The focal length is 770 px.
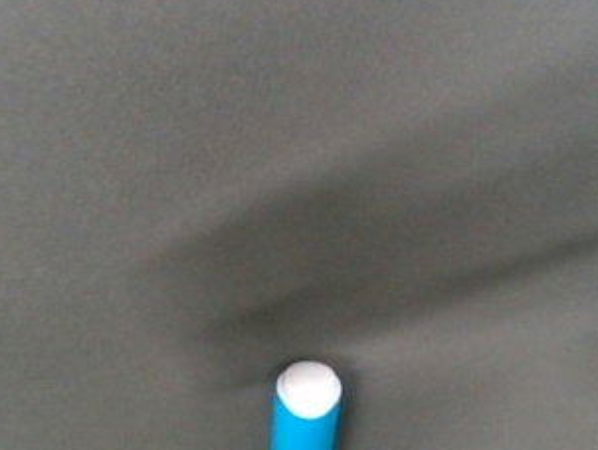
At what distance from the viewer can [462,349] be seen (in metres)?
0.177

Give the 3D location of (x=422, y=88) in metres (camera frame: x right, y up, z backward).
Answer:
(0.022, 0.025, -0.140)

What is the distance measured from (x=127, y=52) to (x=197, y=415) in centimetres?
9.6

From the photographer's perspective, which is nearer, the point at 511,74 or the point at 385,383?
the point at 511,74

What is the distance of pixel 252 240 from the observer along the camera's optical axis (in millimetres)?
160

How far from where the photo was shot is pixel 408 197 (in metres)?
0.153

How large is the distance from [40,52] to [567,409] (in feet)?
0.478

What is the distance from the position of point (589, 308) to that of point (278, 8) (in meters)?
0.095

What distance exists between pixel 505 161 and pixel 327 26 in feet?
0.143

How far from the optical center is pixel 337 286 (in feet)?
0.548

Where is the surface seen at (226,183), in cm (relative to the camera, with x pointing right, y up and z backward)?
(-1.4, 0.8, -15.2)

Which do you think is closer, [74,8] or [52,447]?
[74,8]

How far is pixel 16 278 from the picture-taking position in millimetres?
167

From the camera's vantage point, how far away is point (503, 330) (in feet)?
0.570

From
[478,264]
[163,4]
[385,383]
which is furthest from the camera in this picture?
[385,383]

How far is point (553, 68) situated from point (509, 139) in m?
0.015

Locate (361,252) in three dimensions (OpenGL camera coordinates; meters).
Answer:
(0.013, -0.006, -0.161)

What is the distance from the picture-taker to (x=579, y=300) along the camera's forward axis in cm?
16.8

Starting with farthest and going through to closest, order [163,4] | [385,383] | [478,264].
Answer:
[385,383] → [478,264] → [163,4]

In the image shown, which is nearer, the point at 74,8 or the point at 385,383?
the point at 74,8

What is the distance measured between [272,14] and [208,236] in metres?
0.049

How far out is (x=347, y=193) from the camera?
0.501ft

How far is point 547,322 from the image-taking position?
0.564 feet
